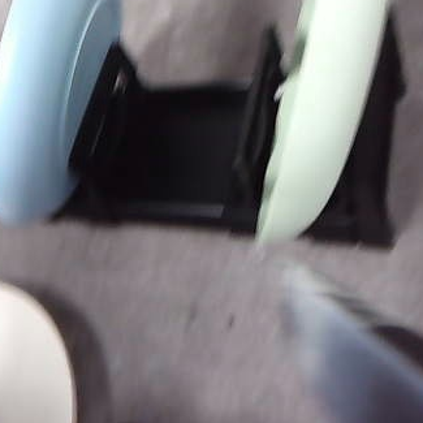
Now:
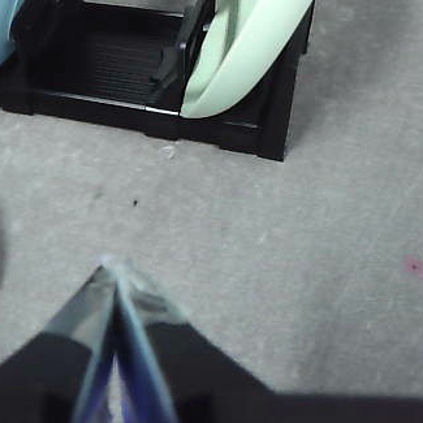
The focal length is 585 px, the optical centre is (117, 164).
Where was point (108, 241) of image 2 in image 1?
[208, 373]
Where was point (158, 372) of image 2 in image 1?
on the gripper
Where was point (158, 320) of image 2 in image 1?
on the gripper
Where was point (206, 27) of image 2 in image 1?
[277, 98]
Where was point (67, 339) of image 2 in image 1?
on the gripper
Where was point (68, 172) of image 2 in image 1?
[160, 291]
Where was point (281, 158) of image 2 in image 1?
[390, 246]
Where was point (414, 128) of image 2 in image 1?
out of view
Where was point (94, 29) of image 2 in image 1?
[166, 112]
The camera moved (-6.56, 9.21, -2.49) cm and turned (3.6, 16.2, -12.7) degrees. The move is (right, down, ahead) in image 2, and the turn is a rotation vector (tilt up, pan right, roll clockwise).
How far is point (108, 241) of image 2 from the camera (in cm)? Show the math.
Same point in image 1: (208, 373)
Lens distortion: small
Without the rotation = (208, 373) rotated by (-3.6, -16.2, 12.7) degrees = (-11, 414)
Parallax in y = 414 - 241 = 173 px
Pixels from centre = 414 - 164 = 250 px
Depth = (focal length · move down - pixels from centre · move ahead) / parallax = (585 · 9.21 - 250 · (-2.49)) / 173 = (5387.85 - (-622.5)) / 173 = 6010.35 / 173 = 34.7 cm
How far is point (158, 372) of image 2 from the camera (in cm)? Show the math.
Same point in image 1: it moves with the camera, so can't triangulate
Depth ≈ 8.4 cm
